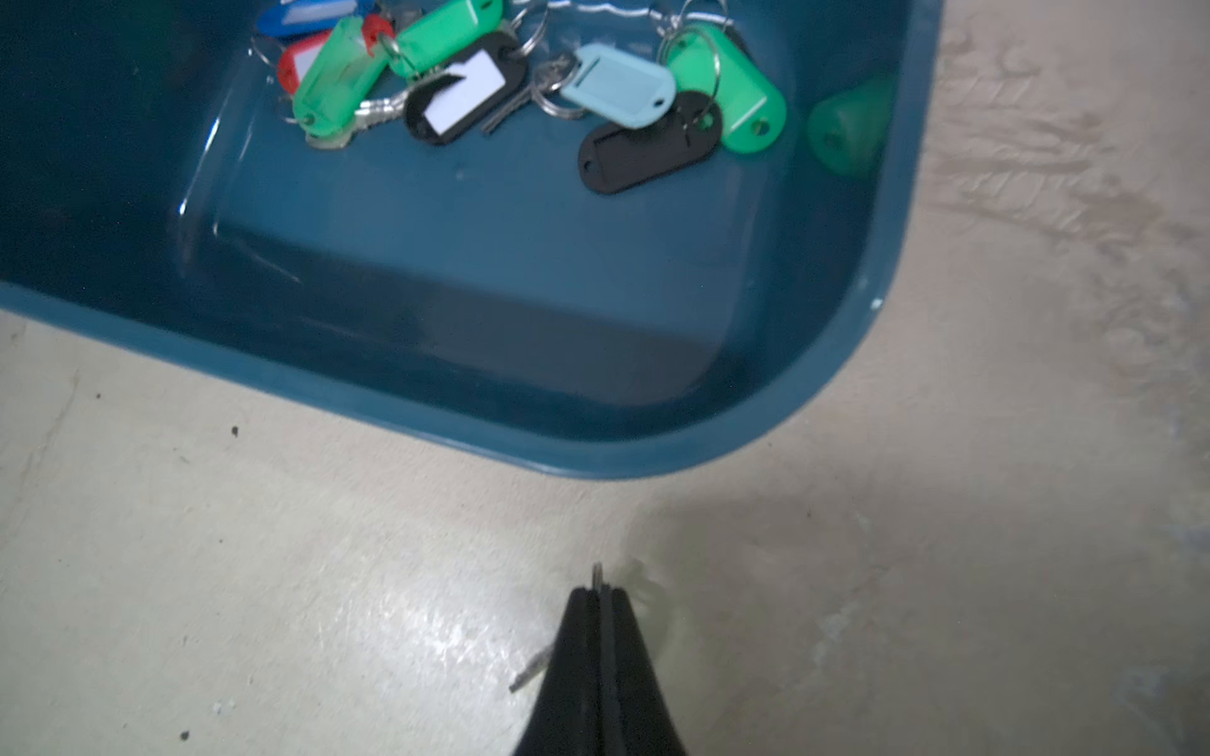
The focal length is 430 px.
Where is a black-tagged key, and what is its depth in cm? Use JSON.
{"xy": [624, 159], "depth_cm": 14.7}
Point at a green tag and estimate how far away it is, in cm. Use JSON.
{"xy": [346, 69], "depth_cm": 16.7}
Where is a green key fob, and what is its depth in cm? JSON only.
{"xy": [750, 98], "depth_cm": 14.0}
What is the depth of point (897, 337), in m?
0.13
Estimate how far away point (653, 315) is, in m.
0.14
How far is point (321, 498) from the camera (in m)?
0.14
